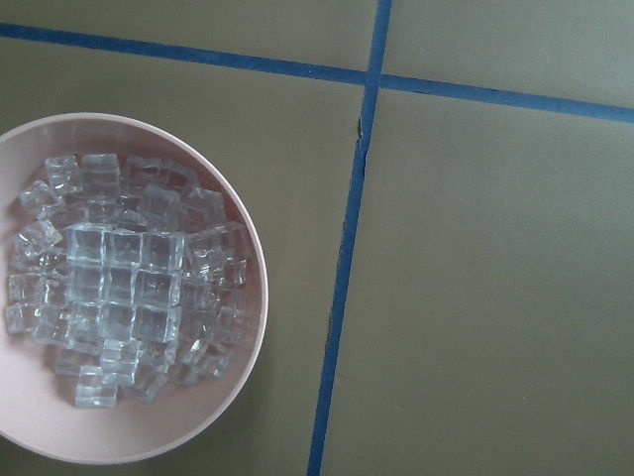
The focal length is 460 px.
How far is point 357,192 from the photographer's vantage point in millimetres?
346

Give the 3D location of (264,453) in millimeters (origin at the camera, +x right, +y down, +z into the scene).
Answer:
(-43, 171, 362)

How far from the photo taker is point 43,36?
1.132ft

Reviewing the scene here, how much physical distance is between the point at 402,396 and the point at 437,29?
27.8cm

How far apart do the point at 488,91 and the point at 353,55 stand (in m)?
0.104

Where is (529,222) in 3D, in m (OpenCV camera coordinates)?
(0.159, -0.010, 0.344)

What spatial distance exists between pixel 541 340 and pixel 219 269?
248mm

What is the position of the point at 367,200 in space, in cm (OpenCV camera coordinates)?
(3.7, -2.7, 34.7)

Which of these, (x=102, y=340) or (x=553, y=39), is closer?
(x=102, y=340)

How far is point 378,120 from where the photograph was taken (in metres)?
0.342

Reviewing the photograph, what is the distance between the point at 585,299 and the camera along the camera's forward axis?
1.139 ft

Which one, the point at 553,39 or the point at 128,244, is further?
the point at 553,39

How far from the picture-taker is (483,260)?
34.7 cm

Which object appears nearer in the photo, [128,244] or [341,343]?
[128,244]

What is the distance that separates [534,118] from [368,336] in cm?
20.5

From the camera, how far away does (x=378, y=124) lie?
0.342 m

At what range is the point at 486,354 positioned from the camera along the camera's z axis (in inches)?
13.86

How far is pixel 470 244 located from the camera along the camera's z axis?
34.7cm

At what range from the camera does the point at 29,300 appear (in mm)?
311

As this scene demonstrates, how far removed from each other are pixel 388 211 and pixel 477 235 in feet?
0.228

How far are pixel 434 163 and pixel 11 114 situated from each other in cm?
32.5
